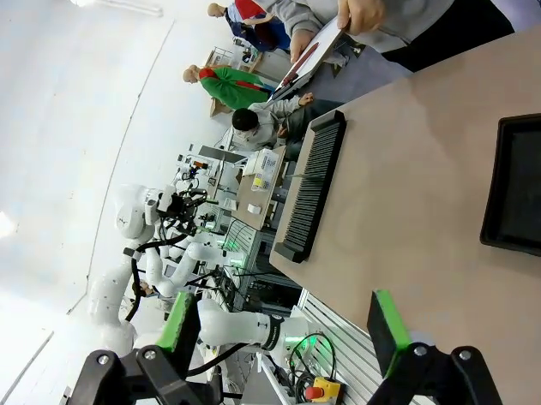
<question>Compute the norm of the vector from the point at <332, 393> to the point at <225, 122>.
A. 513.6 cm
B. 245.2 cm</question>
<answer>A</answer>
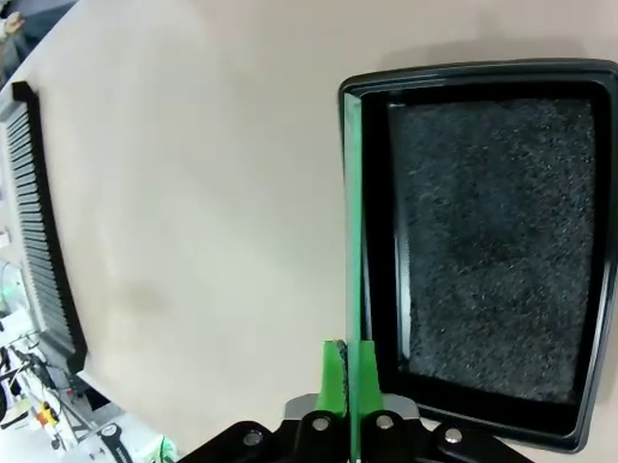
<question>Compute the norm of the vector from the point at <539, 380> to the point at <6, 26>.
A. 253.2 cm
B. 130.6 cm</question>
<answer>A</answer>
